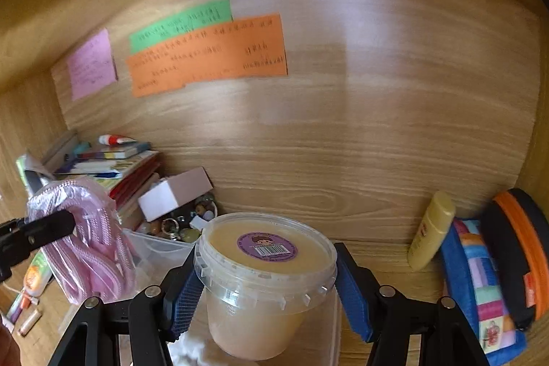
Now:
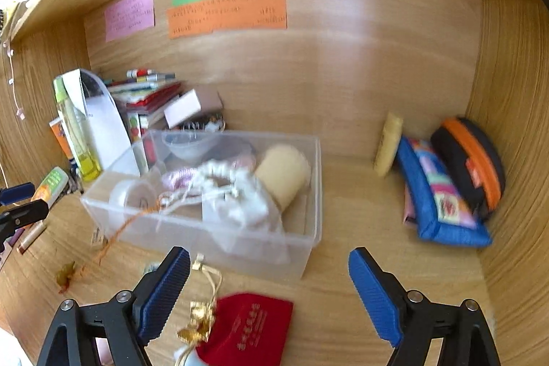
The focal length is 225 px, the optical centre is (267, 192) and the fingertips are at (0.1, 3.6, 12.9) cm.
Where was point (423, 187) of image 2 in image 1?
[469, 307]
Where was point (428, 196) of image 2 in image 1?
[472, 320]
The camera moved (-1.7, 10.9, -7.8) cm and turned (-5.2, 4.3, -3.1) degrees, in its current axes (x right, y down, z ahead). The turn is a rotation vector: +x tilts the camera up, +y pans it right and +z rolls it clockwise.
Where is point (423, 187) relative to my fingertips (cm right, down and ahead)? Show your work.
In image 1: (469, 307)
Lens distortion: too large to triangulate
Estimated depth ≈ 22.1 cm
Right of the camera ≈ 18.5 cm
Down from the camera ≈ -0.6 cm
From the fingertips = (right, down, depth) − fingertips = (18.5, -0.6, 22.1) − (0.1, 3.6, 12.9) = (18.4, -4.2, 9.2) cm
Between the fingers? no
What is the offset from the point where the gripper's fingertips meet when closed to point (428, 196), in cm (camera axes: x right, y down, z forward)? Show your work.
In image 1: (472, 320)
Lens distortion: too large to triangulate
Estimated depth ≈ 20.8 cm
Right of the camera ≈ 18.2 cm
Down from the camera ≈ 0.6 cm
From the fingertips = (right, down, depth) − fingertips = (18.2, 0.6, 20.8) − (0.1, 3.6, 12.9) = (18.1, -3.0, 7.9) cm
Between the fingers? no
